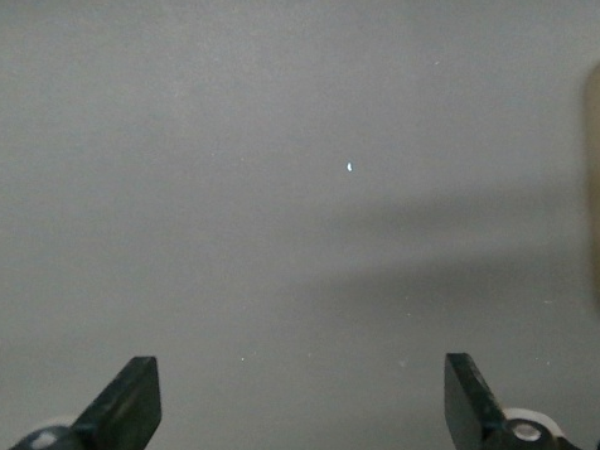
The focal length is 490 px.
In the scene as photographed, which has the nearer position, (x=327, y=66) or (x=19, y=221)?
(x=327, y=66)

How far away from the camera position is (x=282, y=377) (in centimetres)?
49.8

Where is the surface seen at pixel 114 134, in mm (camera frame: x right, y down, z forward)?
(-170, -84, 457)

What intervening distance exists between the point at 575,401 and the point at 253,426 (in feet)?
1.08

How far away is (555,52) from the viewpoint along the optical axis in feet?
1.36

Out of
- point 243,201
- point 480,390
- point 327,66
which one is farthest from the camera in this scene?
point 243,201

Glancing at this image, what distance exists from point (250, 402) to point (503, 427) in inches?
16.93

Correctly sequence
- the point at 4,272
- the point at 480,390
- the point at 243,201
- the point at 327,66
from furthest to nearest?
the point at 4,272, the point at 243,201, the point at 327,66, the point at 480,390

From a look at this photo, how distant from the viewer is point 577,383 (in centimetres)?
48.0

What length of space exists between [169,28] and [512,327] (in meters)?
0.43

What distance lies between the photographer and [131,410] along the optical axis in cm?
13.6

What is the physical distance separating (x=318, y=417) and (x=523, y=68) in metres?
0.39

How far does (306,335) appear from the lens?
48.7 centimetres

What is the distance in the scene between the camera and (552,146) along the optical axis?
1.419 ft

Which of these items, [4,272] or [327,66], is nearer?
[327,66]

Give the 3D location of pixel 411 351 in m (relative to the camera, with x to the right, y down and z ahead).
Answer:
(0.111, 0.125, 0.483)

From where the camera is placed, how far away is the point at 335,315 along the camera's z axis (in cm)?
48.1

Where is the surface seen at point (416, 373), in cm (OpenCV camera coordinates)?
(11.7, 14.9, 48.8)

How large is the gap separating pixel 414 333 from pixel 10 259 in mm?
397

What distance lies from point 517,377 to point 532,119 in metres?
0.26

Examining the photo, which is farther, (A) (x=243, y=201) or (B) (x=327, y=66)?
(A) (x=243, y=201)

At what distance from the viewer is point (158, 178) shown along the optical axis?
46.3 centimetres

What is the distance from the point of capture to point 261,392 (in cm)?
50.3
